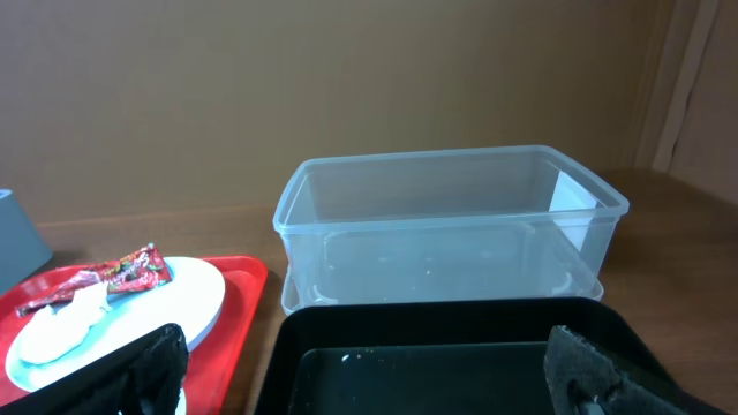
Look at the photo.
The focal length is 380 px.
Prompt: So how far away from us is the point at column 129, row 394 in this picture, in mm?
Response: 73 millimetres

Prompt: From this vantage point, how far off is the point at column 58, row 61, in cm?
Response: 52.2 centimetres

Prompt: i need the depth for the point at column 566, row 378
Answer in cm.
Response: 8.5 centimetres

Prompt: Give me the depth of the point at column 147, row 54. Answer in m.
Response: 0.526 metres

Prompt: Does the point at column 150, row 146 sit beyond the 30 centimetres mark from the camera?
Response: Yes

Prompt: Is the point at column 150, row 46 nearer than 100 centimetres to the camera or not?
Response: Yes

